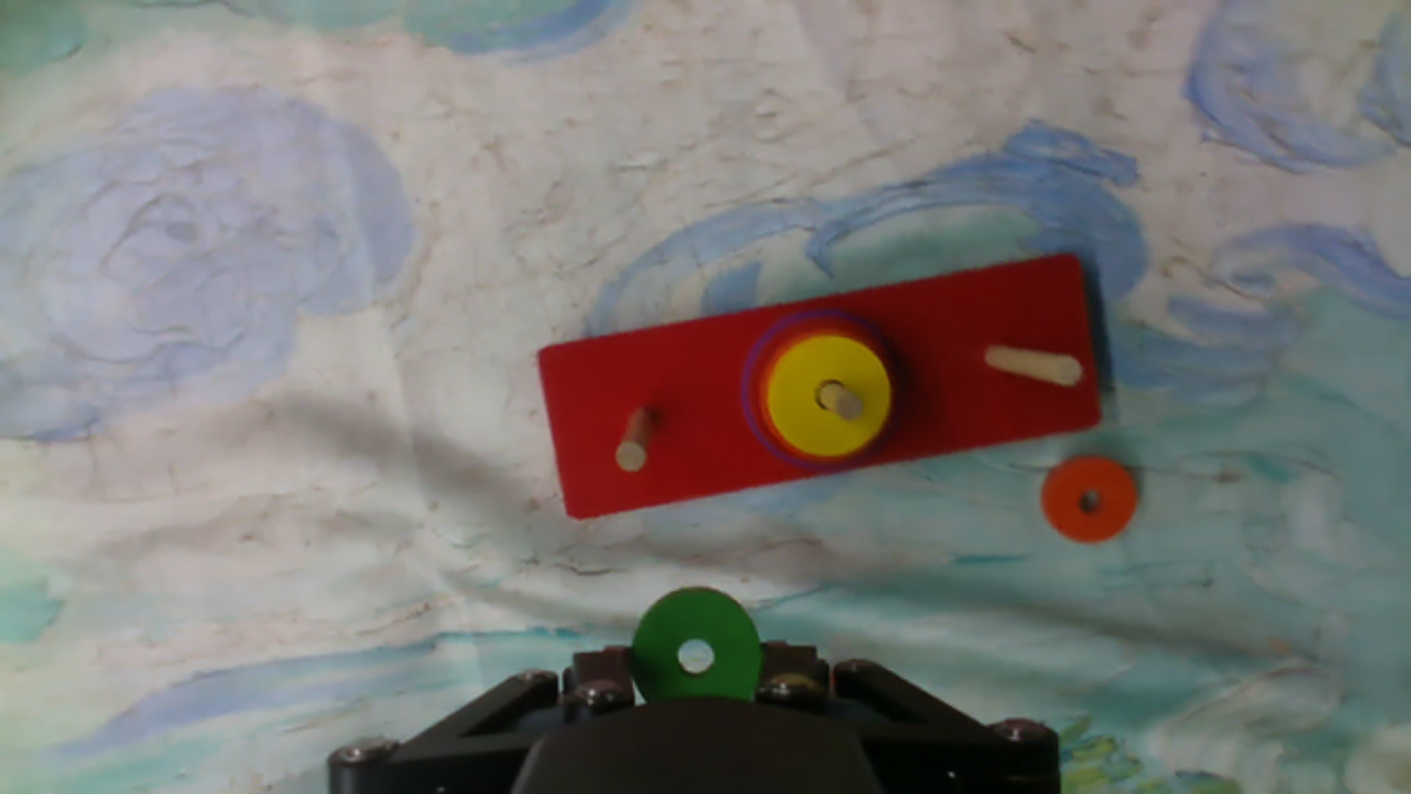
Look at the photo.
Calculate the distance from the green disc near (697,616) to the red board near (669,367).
~165 millimeters.
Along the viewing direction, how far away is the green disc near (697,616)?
~168 millimeters.
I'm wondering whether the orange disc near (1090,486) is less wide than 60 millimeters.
Yes.
